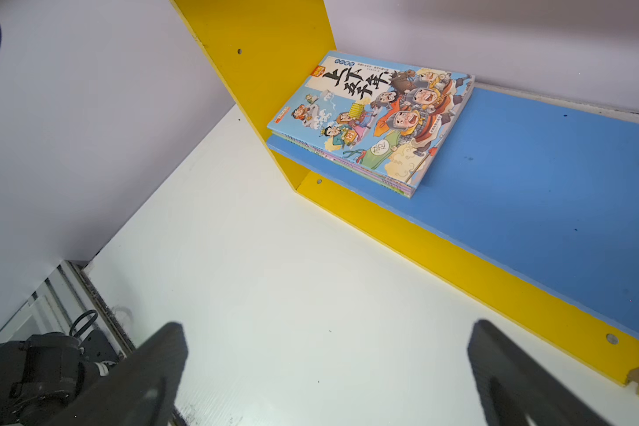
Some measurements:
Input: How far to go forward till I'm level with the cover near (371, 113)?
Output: approx. 32.2cm
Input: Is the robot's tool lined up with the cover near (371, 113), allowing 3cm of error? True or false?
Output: false
